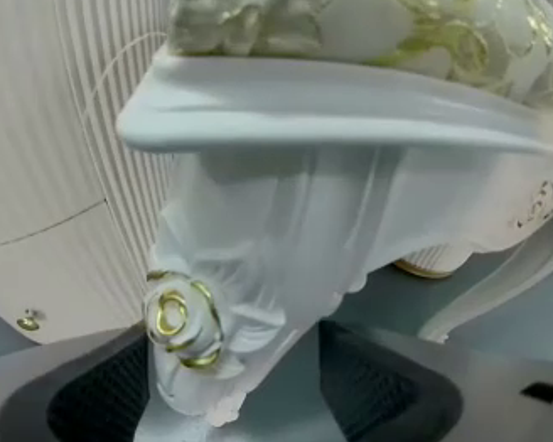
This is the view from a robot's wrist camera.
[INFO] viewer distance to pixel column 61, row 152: 6.0 in
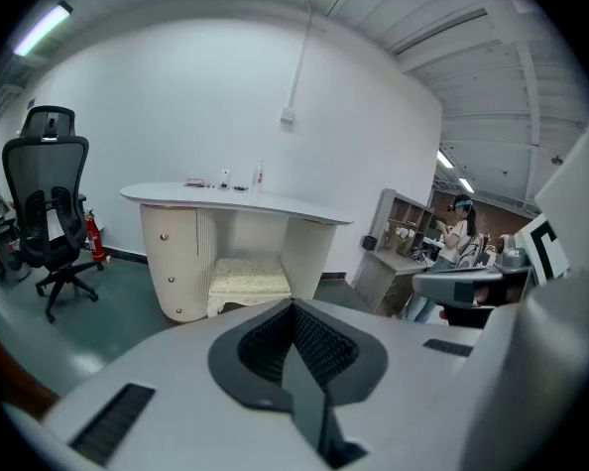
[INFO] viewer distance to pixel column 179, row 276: 23.7 in
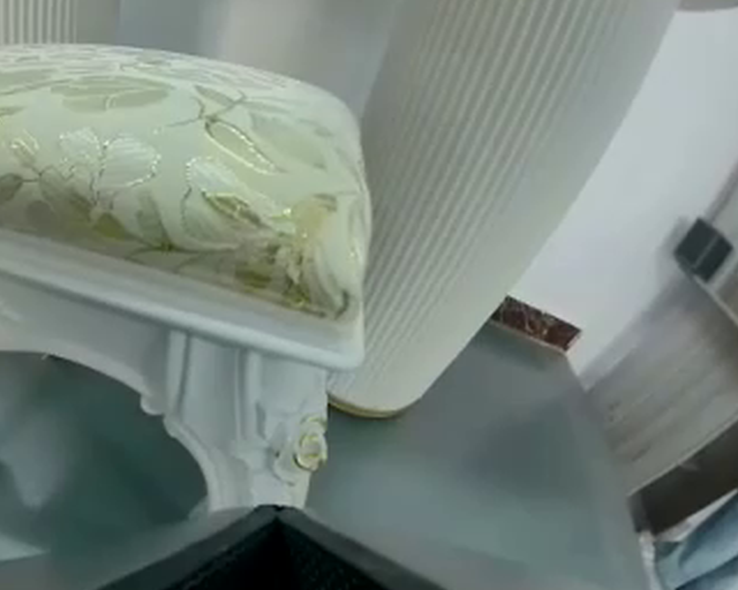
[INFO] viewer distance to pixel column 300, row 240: 3.8 in
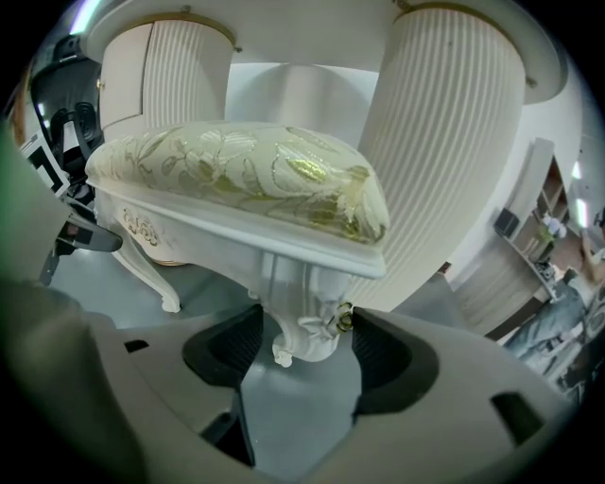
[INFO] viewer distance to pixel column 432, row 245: 8.0 in
